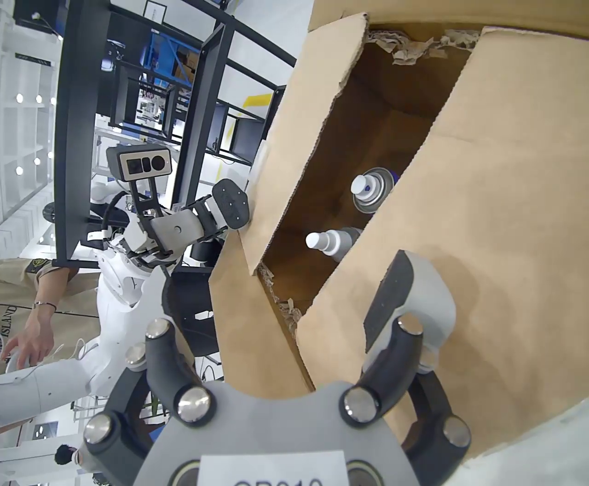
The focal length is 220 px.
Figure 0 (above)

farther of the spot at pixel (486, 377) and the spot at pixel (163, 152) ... spot at pixel (163, 152)
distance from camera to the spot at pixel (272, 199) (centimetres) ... 24
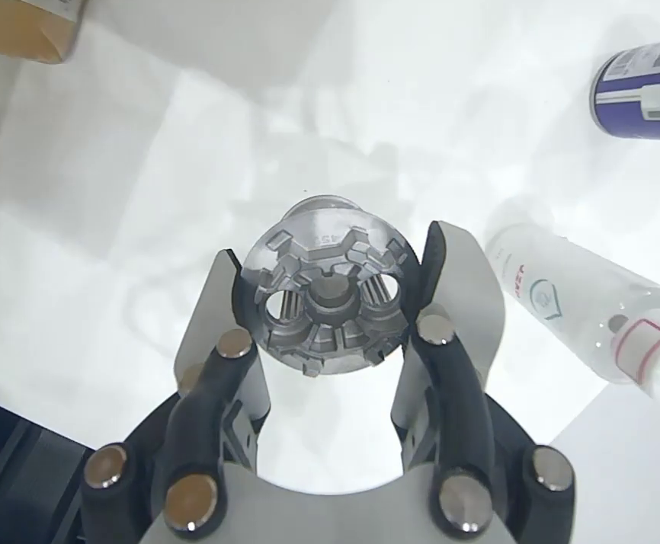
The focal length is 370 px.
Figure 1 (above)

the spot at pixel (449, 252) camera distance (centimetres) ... 10
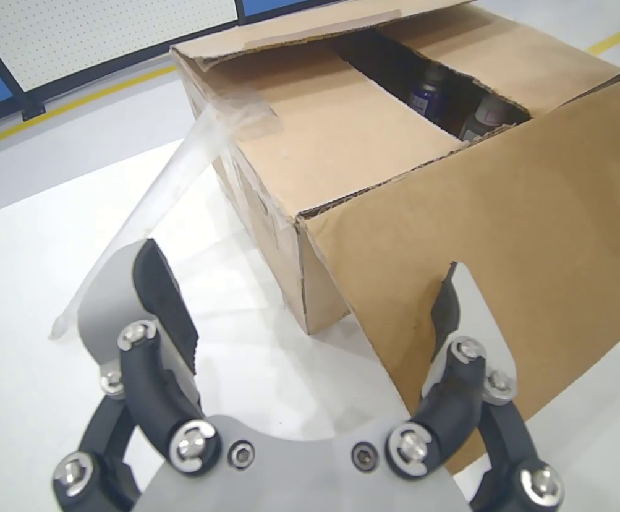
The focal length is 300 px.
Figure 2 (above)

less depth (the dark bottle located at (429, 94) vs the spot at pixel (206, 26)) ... dark bottle located at (429, 94)
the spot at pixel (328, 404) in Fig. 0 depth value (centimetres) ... 6
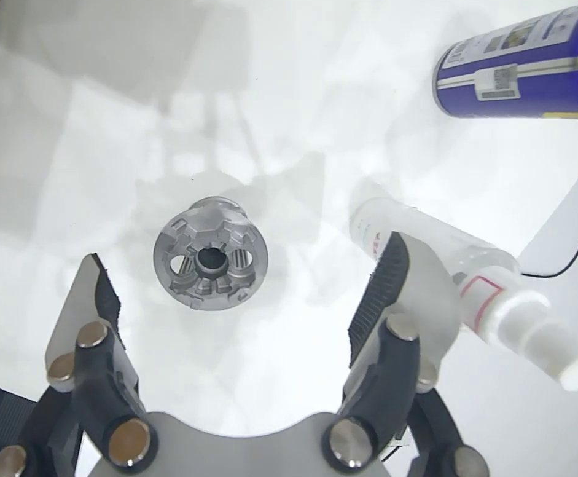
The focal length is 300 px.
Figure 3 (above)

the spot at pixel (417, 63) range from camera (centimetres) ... 17
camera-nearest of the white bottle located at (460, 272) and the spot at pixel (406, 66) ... white bottle located at (460, 272)
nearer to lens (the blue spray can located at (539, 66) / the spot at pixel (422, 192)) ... blue spray can located at (539, 66)
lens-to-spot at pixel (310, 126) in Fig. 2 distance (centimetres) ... 18
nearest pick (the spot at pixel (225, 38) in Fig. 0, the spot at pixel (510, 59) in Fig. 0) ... spot at pixel (510, 59) in Fig. 0
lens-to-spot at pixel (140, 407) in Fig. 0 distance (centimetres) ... 7
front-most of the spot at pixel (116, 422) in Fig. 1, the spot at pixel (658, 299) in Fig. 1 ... spot at pixel (658, 299) in Fig. 1
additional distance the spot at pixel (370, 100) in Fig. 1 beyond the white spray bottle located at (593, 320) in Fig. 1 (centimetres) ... 5
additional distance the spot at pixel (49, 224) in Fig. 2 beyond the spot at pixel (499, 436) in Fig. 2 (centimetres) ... 27
